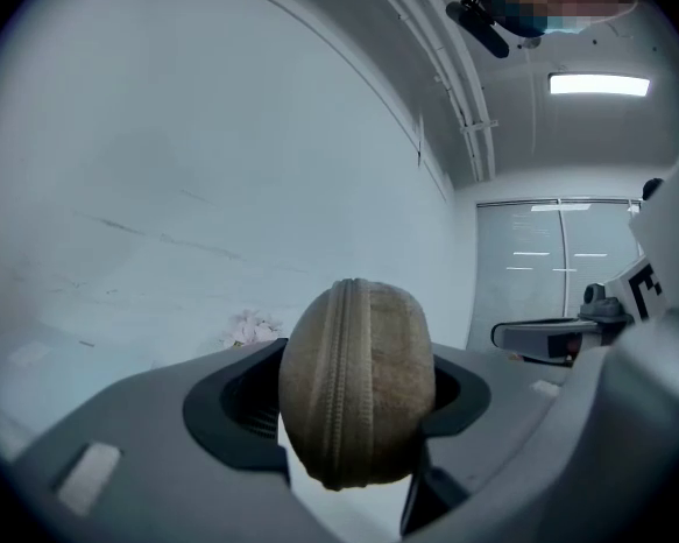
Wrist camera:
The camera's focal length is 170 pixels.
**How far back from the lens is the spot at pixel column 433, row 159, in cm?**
135 cm

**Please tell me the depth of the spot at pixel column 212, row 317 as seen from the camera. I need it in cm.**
34 cm

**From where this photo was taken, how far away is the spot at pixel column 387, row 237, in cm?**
81 cm

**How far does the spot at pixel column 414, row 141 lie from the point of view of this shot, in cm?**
102 cm

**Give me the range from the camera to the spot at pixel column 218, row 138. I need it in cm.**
30 cm

